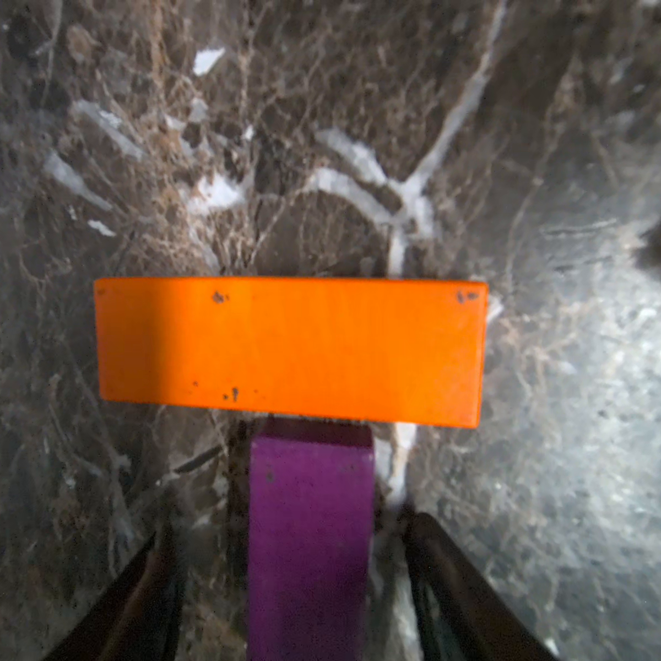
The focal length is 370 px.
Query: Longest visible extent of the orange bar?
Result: About 3.4in.
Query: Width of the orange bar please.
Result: That'd be about 1.1in.
